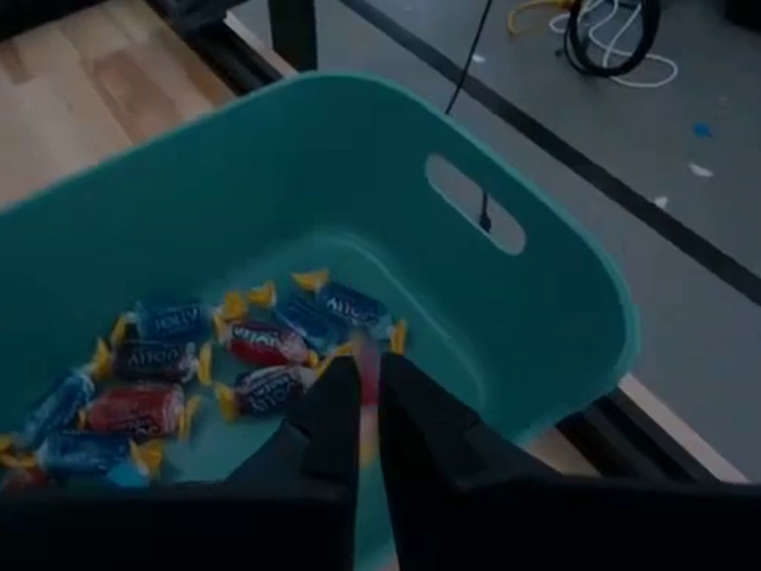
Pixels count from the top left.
<question>For my lab report, what is the width of the red candy located at (267, 346)? No need to be exact. Reply in plain English.</question>
<answer>roughly 16 mm</answer>
<question>Sanity check: how long is the red candy located at (267, 346) really? No need to be exact. Reply in plain English.</question>
<answer>I'd put the red candy located at (267, 346) at 33 mm.</answer>
